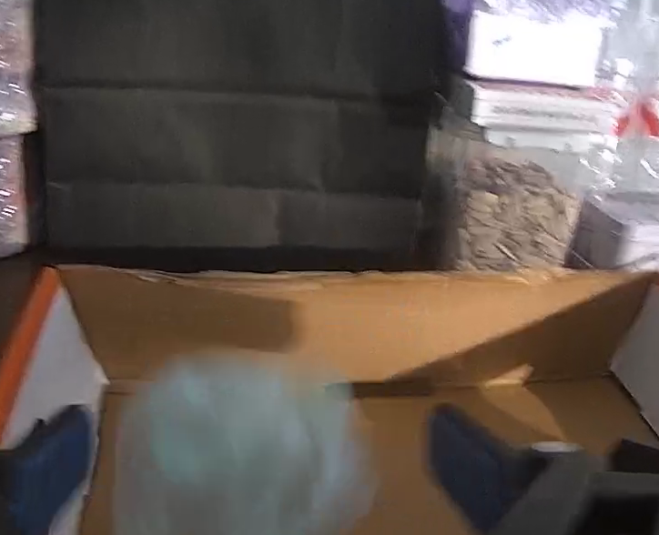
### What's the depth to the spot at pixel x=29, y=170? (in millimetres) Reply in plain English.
The spot at pixel x=29, y=170 lies at roughly 449mm from the camera.

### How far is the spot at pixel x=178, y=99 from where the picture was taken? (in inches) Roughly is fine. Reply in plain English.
The camera sees the spot at pixel x=178, y=99 at a depth of 17in.

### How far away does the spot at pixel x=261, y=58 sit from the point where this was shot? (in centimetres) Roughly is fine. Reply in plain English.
Looking through the camera, the spot at pixel x=261, y=58 is about 41cm away.

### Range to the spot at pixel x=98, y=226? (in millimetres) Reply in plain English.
The spot at pixel x=98, y=226 sits 443mm from the camera.

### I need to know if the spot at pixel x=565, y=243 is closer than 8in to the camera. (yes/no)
no

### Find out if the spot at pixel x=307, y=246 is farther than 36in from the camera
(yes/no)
no

